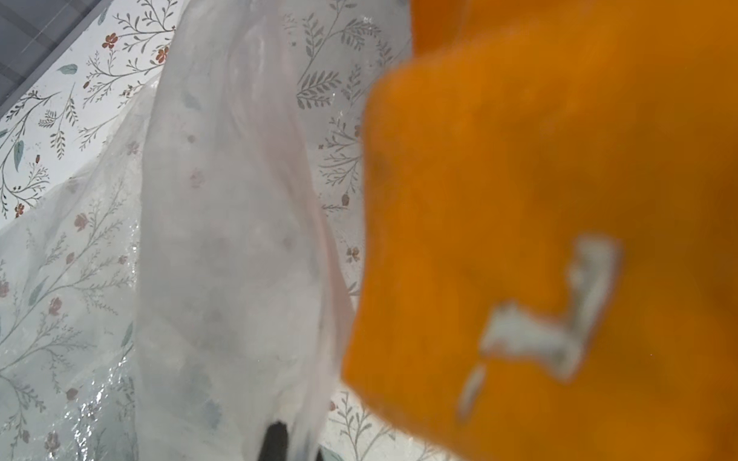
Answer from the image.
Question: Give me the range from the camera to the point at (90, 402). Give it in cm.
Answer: 29.6 centimeters

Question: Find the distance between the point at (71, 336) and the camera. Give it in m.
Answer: 0.311 meters

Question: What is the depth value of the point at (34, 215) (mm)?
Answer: 342 millimeters

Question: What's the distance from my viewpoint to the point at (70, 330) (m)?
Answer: 0.311 meters

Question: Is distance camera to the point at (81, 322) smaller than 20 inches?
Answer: yes

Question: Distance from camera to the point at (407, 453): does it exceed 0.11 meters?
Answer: yes

